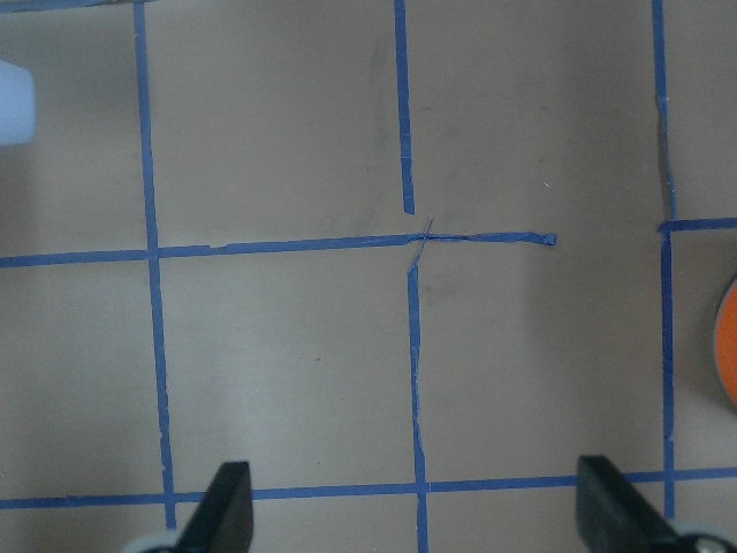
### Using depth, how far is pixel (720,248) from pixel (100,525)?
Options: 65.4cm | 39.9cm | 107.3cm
65.4cm

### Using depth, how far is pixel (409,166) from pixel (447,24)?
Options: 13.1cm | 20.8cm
13.1cm

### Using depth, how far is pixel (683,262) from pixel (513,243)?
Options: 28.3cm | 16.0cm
16.0cm

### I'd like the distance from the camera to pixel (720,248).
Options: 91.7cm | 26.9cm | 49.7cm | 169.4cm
49.7cm

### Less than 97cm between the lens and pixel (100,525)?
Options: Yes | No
Yes

